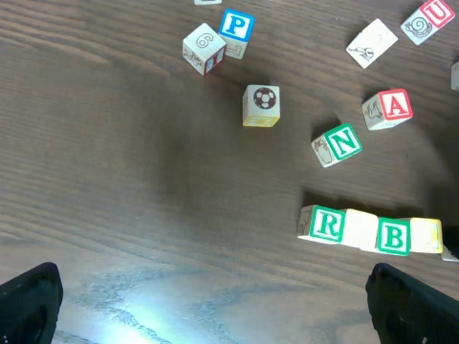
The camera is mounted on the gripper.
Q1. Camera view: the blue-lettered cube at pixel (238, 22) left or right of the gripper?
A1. right

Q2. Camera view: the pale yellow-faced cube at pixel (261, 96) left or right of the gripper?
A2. right

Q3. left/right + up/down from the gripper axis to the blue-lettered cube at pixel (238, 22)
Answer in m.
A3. 0.026 m to the right and 0.071 m up

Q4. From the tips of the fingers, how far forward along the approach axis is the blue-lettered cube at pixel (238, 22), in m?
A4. 0.258 m

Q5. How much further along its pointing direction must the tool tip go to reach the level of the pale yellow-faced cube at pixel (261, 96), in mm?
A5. 215 mm

